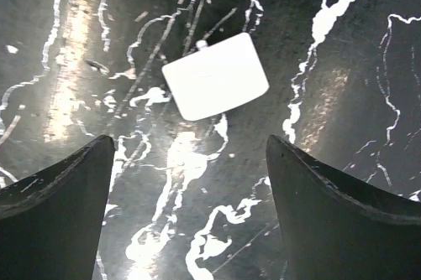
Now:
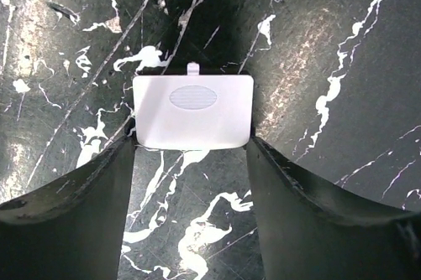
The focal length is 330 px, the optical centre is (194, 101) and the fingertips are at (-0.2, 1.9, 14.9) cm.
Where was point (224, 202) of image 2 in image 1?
[221, 215]
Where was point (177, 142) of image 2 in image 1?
[178, 159]
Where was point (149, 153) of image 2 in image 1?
[159, 172]
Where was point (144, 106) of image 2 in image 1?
[153, 132]
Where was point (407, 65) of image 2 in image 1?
[347, 92]
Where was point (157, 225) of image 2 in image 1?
[168, 238]
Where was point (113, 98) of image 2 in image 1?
[130, 127]
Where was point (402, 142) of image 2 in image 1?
[360, 156]
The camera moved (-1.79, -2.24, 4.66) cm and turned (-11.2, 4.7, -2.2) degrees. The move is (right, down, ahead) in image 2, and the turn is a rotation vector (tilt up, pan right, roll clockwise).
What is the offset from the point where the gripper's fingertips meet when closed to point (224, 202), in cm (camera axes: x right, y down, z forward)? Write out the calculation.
Same point in image 1: (221, 215)
Lens distortion: small
Corrected for the turn = (221, 215) rotated by (11.2, -4.7, 2.2) degrees = (190, 147)
Disparity in y = 147 − 202 = -55 px
Pixels from centre = 147 − 101 = 46 px
Depth = (focal length × move down − pixels from centre × move ahead) / disparity = (330 × (-2.24) − 46 × 4.66) / (-55) = (-739.2 − 214.36) / (-55) = -953.56 / (-55) = 17.3 cm
Right of the camera = (x − centre x) × depth / focal length = (224 − 194) × 17.3 / 330 = 1.6 cm
Down from the camera = (y − centre y) × depth / focal length = (202 − 101) × 17.3 / 330 = 5.3 cm
From the fingertips = (right, down, depth) − fingertips = (1.6, 5.3, 17.3) − (-0.2, 1.9, 14.9) = (1.8, 3.4, 2.4) cm
Between the fingers? no
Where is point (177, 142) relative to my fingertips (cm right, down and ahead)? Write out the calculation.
Same point in image 1: (178, 159)
Lens distortion: small
Corrected for the turn = (178, 159) rotated by (11.2, -4.7, 2.2) degrees = (150, 93)
Disparity in y = 93 − 142 = -49 px
Pixels from centre = 93 − 101 = -8 px
Depth = (focal length × move down − pixels from centre × move ahead) / disparity = (330 × (-2.24) − (-8) × 4.66) / (-49) = (-739.2 − (-37.28)) / (-49) = -701.92 / (-49) = 14.3 cm
Right of the camera = (x − centre x) × depth / focal length = (177 − 194) × 14.3 / 330 = -0.7 cm
Down from the camera = (y − centre y) × depth / focal length = (142 − 101) × 14.3 / 330 = 1.8 cm
From the fingertips = (right, down, depth) − fingertips = (-0.7, 1.8, 14.3) − (-0.2, 1.9, 14.9) = (-0.5, -0.1, -0.6) cm
Between the fingers? yes
